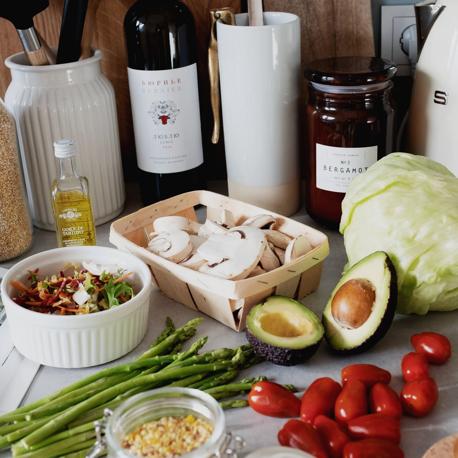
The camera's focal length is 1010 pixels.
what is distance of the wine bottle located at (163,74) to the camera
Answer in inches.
41 inches.

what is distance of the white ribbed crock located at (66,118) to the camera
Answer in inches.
41 inches.

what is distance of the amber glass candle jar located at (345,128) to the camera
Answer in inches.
39 inches.

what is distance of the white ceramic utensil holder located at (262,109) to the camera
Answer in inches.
41 inches.

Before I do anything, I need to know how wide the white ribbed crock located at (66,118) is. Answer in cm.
10 centimetres.

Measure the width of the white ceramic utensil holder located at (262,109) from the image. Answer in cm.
8 centimetres.

